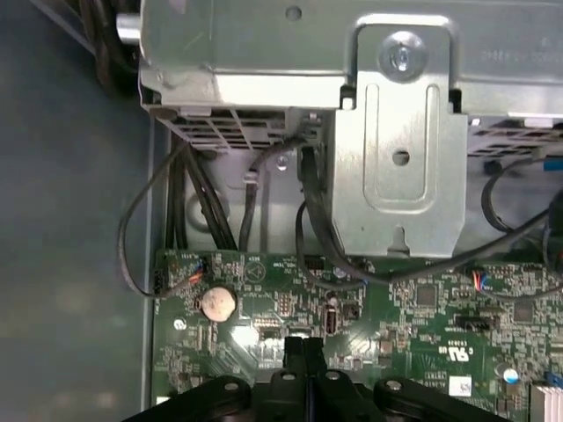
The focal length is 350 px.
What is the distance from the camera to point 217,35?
0.127 metres

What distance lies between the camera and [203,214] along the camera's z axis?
219 millimetres

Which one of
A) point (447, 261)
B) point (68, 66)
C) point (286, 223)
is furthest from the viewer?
point (286, 223)

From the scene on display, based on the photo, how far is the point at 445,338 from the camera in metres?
0.206

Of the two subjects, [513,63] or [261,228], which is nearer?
[513,63]

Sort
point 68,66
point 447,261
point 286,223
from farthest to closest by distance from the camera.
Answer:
1. point 286,223
2. point 447,261
3. point 68,66

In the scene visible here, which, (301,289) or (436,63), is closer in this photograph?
(436,63)

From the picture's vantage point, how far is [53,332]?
118 mm

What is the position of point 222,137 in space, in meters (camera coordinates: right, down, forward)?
(-0.030, -0.041, 0.184)

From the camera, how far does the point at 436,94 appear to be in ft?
0.412

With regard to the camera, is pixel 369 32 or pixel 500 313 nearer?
pixel 369 32

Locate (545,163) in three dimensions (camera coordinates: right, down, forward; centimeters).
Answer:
(15.1, -2.9, 19.5)

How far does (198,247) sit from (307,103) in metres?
0.130

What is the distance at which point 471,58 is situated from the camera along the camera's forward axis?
0.126m

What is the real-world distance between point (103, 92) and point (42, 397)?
11.7 cm

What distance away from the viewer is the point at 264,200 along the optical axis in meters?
0.222

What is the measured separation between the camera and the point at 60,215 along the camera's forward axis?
120mm

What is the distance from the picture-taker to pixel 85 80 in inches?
5.23

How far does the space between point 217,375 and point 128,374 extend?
0.171 feet

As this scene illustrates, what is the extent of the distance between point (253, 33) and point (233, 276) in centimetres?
13.2

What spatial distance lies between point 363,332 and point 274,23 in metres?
0.169

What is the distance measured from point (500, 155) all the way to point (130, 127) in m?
0.205

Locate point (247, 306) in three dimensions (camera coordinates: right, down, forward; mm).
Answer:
(-19, 54, 208)
